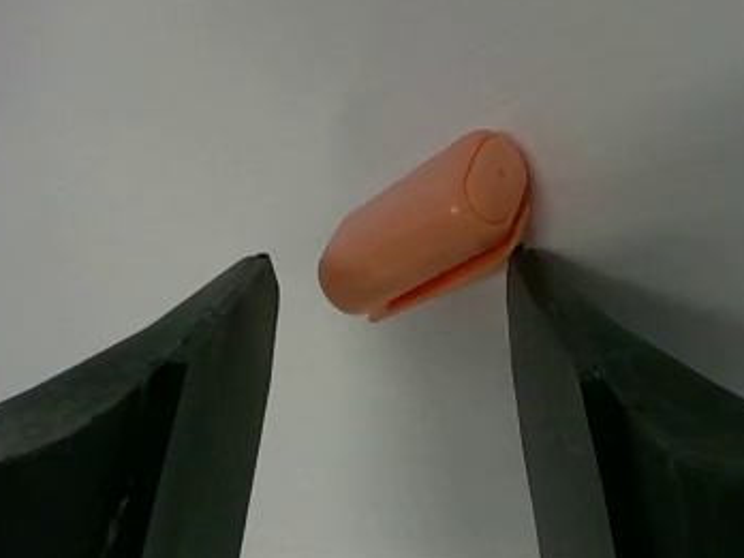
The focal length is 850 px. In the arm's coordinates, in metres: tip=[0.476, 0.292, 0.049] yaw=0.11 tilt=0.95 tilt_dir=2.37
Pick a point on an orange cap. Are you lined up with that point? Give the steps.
Orange cap: pixel (428, 225)
Spot straight below the gripper: (391, 275)
Offset right in the image ≈ 0.009 m
Offset up in the image ≈ 0.011 m
Image right, in the arm's axes = (cos(yaw), sin(yaw)) = (cos(0.11), sin(0.11)) = (0.994, 0.110)
Image up, in the arm's axes = (-sin(yaw), cos(yaw)) = (-0.110, 0.994)
Move = offset right × image right + offset up × image up = 0.009 × (0.994, 0.110) + 0.011 × (-0.110, 0.994) = (0.008, 0.012) m
Target = tip + move = (0.476, 0.292) + (0.008, 0.012) = (0.484, 0.304) m
Distance to move = √(0.008² + 0.012²) = 0.014 m
Lined up (within 0.02 m)? 0.014 < 0.02, so yes
